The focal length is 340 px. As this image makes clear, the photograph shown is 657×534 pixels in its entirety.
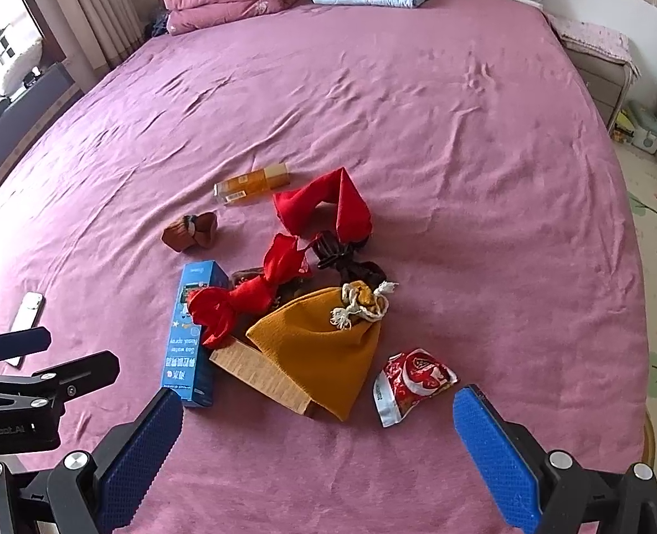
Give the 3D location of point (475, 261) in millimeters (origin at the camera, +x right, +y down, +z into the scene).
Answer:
(188, -10, 408)

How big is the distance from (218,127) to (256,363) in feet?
1.766

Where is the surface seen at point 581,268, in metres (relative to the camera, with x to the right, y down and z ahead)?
(0.354, -0.005, 0.381)

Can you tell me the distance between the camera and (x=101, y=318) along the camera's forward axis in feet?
1.464

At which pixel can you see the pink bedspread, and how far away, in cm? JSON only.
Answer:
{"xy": [375, 105], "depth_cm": 61.6}

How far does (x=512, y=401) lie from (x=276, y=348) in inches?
10.24

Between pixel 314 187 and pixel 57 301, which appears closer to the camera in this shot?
pixel 314 187

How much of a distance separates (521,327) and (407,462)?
204 millimetres

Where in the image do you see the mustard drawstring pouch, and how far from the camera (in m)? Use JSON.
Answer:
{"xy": [320, 346], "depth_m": 0.319}

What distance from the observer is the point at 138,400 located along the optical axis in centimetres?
37.0

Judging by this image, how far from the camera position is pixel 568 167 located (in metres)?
0.476

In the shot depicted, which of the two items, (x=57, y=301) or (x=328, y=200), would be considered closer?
(x=328, y=200)

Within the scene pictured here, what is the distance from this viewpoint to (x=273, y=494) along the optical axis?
293 mm

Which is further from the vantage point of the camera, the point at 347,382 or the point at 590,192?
the point at 590,192

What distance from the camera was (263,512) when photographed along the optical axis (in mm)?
283

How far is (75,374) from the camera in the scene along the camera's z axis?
12.3cm

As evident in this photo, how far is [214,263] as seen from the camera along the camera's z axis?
41.2 cm

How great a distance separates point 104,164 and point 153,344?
565 millimetres

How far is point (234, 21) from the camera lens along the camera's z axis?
1216mm
